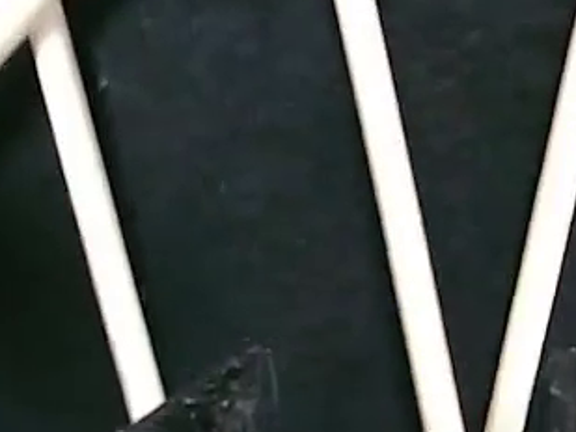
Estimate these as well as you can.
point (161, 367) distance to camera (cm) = 14.2
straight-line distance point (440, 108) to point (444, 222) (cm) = 1.8
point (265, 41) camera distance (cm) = 13.7
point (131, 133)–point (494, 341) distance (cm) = 6.8
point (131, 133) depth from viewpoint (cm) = 14.0
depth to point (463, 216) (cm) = 13.6
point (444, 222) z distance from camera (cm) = 13.6
